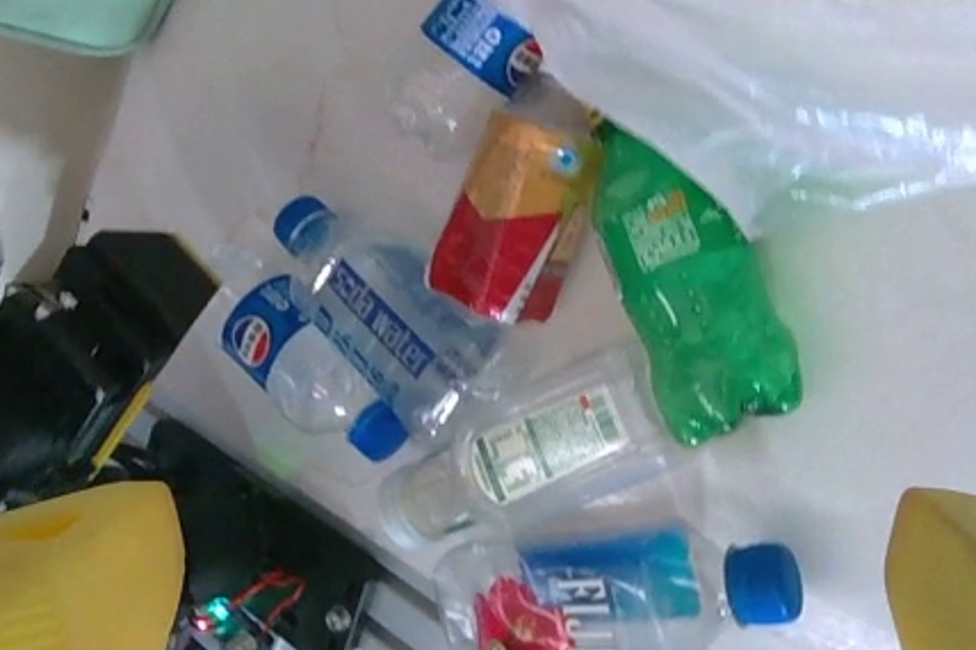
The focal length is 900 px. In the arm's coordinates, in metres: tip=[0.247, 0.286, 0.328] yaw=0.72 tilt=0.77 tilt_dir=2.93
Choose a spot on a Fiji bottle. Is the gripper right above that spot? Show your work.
Fiji bottle: pixel (605, 603)
Going straight down, the gripper lands at: (918, 382)
Error right in the image ~ -0.117 m
Error up in the image ~ -0.092 m
Image right, in the arm's axes = (cos(yaw), sin(yaw)) = (cos(0.72), sin(0.72)) = (0.752, 0.659)
Image up, in the arm's axes = (-sin(yaw), cos(yaw)) = (-0.659, 0.752)
Move = error right * image right + error up * image up = -0.117 * (0.752, 0.659) + (-0.092) * (-0.659, 0.752) = (-0.027, -0.146) m
New position = tip + move = (0.247, 0.286) + (-0.027, -0.146) = (0.220, 0.140) m
Distance to move = sqrt((-0.027)**2 + (-0.146)**2) = 0.148 m
Lined up (within 0.02 m)? 0.148 >= 0.02, so no
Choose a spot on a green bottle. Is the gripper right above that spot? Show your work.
Green bottle: pixel (692, 290)
Going straight down, the gripper lands at: (918, 382)
Error right in the image ~ -0.076 m
Error up in the image ~ 0.036 m
Image right, in the arm's axes = (cos(yaw), sin(yaw)) = (cos(0.72), sin(0.72)) = (0.752, 0.659)
Image up, in the arm's axes = (-sin(yaw), cos(yaw)) = (-0.659, 0.752)
Move = error right * image right + error up * image up = -0.076 * (0.752, 0.659) + 0.036 * (-0.659, 0.752) = (-0.081, -0.023) m
New position = tip + move = (0.247, 0.286) + (-0.081, -0.023) = (0.166, 0.263) m
Distance to move = sqrt((-0.081)**2 + (-0.023)**2) = 0.084 m
Lined up (within 0.02 m)? 0.084 >= 0.02, so no
